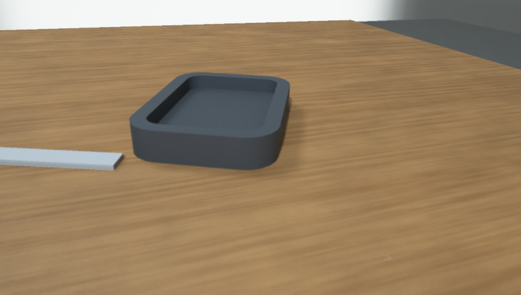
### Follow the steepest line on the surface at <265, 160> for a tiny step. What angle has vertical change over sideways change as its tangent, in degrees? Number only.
90

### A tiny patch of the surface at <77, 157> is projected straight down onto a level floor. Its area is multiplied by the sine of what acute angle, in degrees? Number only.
90

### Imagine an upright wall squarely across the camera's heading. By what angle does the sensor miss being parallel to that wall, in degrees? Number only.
26

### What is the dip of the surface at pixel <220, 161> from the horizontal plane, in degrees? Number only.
90

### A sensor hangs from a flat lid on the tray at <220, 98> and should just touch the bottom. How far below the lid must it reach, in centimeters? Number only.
1.0

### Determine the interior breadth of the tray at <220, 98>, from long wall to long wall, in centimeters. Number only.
6.6

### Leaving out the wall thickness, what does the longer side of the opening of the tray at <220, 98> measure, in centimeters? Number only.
9.5

